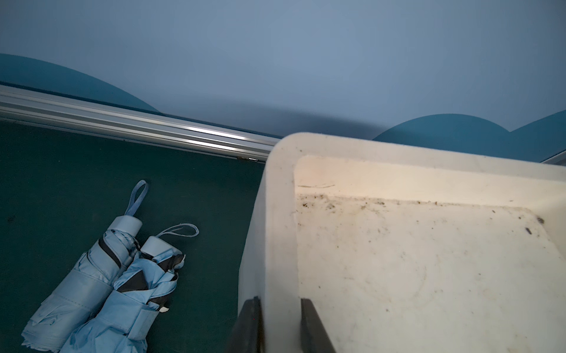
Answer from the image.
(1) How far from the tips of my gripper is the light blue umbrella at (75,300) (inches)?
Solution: 11.0 inches
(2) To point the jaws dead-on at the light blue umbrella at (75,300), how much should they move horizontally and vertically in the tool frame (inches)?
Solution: left by 9.3 inches, then down by 4.7 inches
